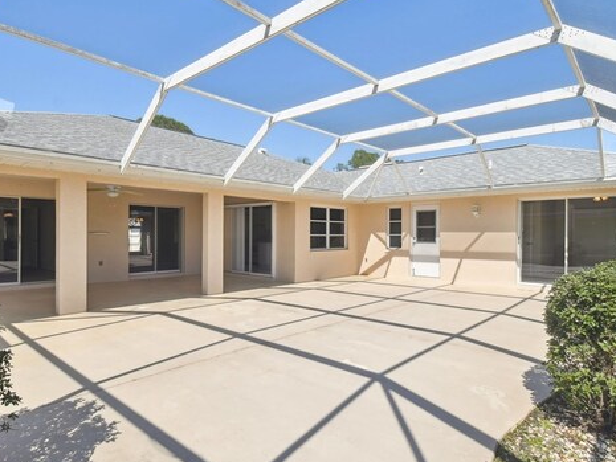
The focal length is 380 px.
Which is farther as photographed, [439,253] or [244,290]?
[439,253]

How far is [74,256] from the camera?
23.2 ft

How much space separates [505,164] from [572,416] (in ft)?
34.4

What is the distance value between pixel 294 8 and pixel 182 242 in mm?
10386

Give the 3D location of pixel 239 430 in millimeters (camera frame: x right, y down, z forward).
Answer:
(-568, 1632, 3030)

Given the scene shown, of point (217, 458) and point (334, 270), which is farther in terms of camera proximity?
point (334, 270)

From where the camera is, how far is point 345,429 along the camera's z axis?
10.4 feet

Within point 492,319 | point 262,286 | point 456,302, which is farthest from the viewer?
point 262,286

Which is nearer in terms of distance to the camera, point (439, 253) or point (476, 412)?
point (476, 412)

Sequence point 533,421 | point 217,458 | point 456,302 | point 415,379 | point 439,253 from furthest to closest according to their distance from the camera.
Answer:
point 439,253 > point 456,302 > point 415,379 > point 533,421 > point 217,458

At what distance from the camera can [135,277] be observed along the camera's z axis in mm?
11944

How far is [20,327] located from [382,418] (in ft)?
19.3

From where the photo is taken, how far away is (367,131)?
8.88m

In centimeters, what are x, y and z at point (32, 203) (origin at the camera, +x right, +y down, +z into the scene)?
(-887, -90, 1146)

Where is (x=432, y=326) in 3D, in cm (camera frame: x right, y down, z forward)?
(210, 165, 686)

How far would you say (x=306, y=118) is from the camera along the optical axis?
7.85 meters

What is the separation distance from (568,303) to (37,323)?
24.4 feet

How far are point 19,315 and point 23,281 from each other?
4.33 m

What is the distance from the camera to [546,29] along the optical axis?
15.5ft

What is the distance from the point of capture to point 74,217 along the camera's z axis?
7049 millimetres

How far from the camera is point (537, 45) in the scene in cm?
482

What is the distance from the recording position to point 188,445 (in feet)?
9.09

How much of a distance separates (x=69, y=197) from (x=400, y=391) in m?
6.68
